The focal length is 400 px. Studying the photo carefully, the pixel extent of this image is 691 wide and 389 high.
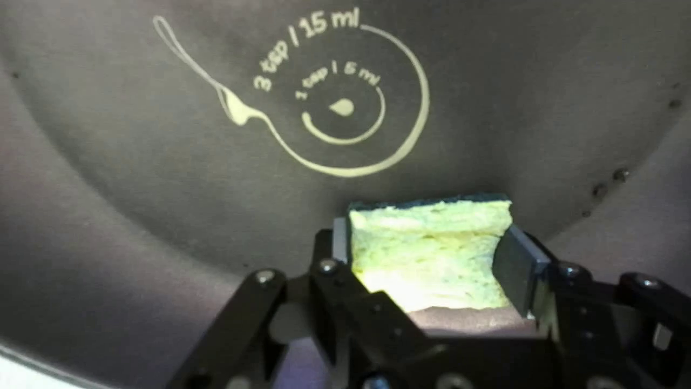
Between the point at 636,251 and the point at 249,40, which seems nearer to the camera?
the point at 249,40

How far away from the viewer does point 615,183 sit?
0.506 feet

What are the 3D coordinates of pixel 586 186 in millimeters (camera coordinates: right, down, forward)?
(95, -4, 156)

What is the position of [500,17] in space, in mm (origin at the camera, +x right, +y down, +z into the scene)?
(45, -52, 115)

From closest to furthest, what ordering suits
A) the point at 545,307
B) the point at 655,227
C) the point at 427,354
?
the point at 427,354 < the point at 545,307 < the point at 655,227

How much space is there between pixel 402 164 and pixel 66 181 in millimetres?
139

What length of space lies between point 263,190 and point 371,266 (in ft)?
0.175

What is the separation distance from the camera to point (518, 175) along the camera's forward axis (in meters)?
0.154

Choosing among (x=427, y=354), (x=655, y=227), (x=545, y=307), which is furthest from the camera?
(x=655, y=227)

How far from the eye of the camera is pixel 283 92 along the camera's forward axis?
0.135 m

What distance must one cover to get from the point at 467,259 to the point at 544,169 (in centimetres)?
4.5

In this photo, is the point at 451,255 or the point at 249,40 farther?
the point at 451,255

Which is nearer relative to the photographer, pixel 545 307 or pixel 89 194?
pixel 545 307

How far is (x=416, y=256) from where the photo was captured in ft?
0.520

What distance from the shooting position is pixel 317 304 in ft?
0.380

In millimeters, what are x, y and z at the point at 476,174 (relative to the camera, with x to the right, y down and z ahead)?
(51, -8, 154)

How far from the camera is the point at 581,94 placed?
0.426 ft

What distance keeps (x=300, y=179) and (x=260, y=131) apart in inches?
0.99

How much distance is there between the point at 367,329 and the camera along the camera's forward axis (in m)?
0.089

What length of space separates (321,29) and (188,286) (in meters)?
0.134

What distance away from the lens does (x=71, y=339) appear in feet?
0.551

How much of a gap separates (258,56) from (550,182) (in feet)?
0.388

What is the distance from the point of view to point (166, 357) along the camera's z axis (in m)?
0.183
